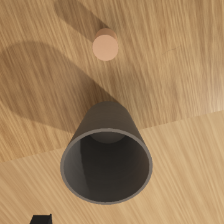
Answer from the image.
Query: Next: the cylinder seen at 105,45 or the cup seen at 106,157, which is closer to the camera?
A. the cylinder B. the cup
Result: A
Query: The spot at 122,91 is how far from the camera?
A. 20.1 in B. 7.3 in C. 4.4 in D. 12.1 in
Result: D
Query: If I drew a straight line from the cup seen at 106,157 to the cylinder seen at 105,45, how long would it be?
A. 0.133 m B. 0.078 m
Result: A
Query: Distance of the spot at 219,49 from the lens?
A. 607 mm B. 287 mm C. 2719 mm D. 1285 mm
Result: B
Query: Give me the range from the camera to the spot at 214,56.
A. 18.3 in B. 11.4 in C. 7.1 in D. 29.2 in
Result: B
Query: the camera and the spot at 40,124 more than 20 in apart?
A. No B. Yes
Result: A
